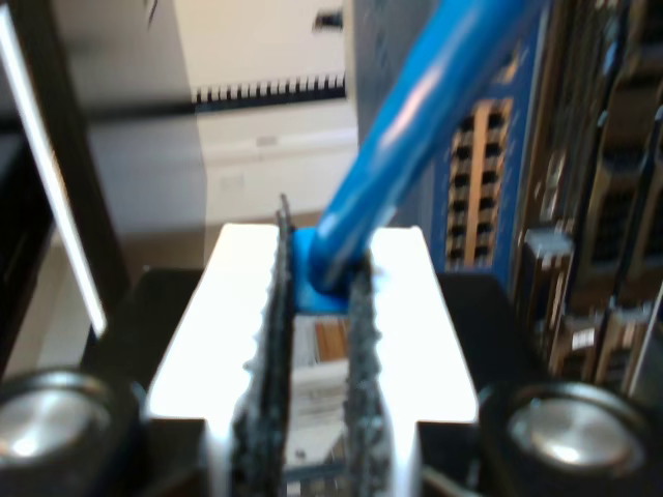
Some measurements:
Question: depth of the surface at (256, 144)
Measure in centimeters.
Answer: ~398.5 cm

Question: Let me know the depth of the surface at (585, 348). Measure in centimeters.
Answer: ~38.4 cm

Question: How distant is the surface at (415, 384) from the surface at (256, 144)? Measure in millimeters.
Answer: ~4003 mm

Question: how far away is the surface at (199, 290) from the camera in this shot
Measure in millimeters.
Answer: ~89 mm

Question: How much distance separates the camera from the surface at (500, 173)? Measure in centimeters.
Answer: ~32.4 cm

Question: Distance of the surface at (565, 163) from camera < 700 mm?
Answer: Yep

